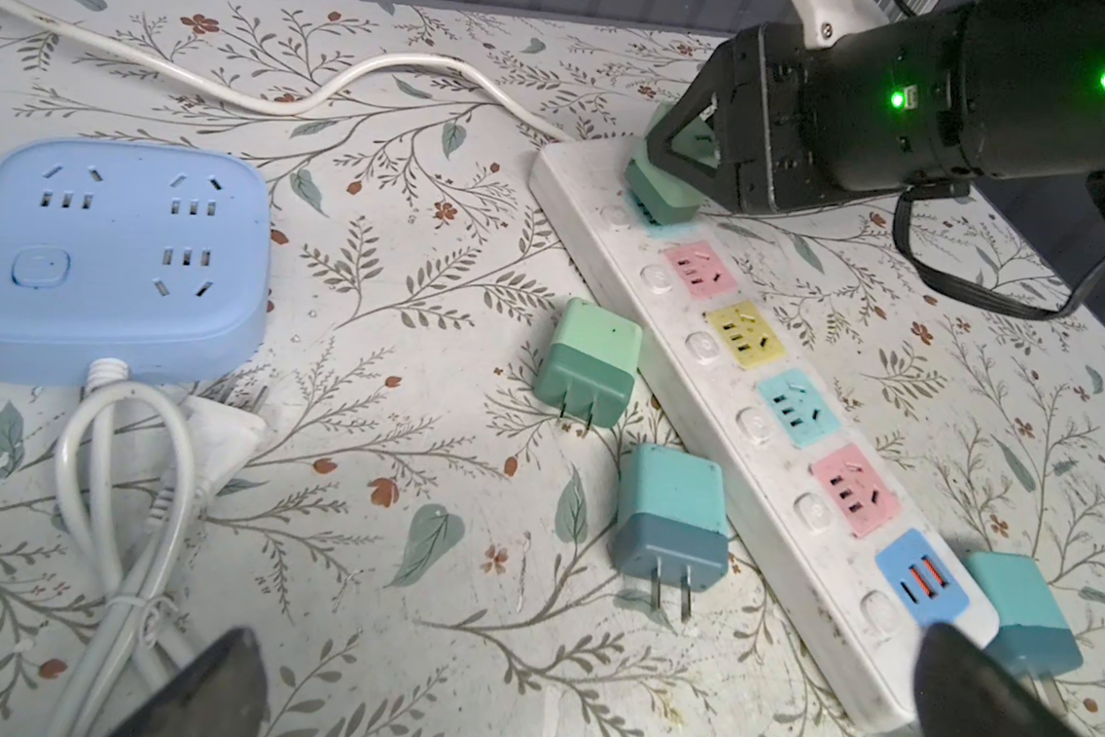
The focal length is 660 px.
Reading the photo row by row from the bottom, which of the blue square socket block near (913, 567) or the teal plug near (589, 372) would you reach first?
The blue square socket block
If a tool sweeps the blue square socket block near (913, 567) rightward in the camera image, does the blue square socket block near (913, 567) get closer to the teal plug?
No
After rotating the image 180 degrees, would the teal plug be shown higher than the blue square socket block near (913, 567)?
No
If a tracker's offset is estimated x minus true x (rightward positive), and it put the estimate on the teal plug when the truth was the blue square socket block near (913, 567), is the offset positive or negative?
Negative
